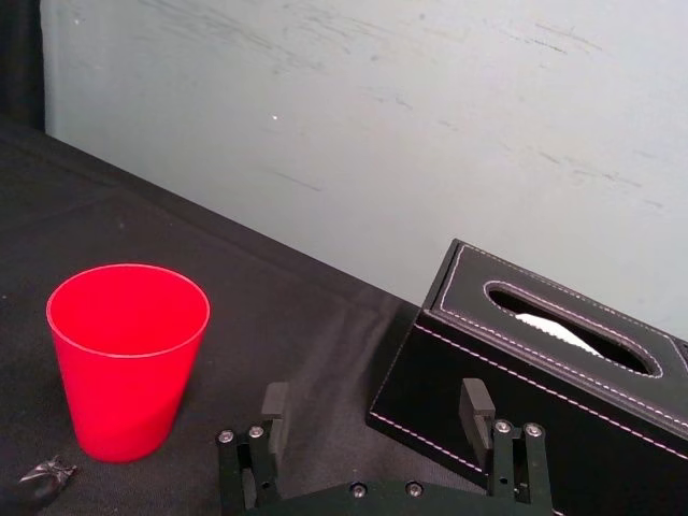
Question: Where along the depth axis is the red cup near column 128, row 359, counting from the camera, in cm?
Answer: Close to 16.0 centimeters.

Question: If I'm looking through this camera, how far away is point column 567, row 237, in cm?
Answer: It's about 62.8 centimeters away.

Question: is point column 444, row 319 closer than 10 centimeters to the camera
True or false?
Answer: false

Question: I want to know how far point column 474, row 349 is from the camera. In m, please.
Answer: The depth is 0.224 meters.

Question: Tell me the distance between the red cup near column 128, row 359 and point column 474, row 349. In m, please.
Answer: Looks like 0.164 meters.

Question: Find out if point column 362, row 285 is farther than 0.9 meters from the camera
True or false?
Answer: false

